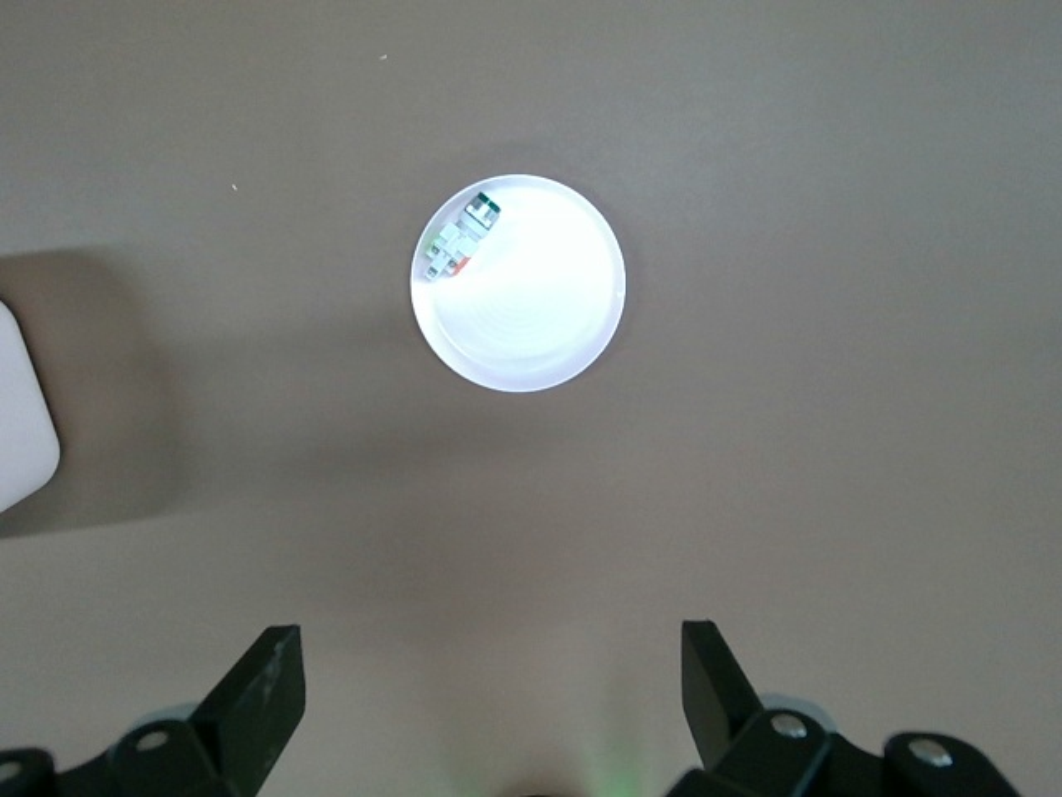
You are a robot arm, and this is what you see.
Please compute the straight-line distance between the box at (22,417) and the component at (463,231). (Unit: cm) Leave out the unit.
=> 41.2
Confirm or deny: the plate is wider than 26cm. Return a boolean.
=> false
Estimate depth: the box. (Unit: cm) Leave out the unit.
=> 54.7
Distance of the plate from the lens in cm? Leave out the unit.
=> 56.9
How far is the component from me, looking through this camera in cm? Leave out the unit.
=> 52.6
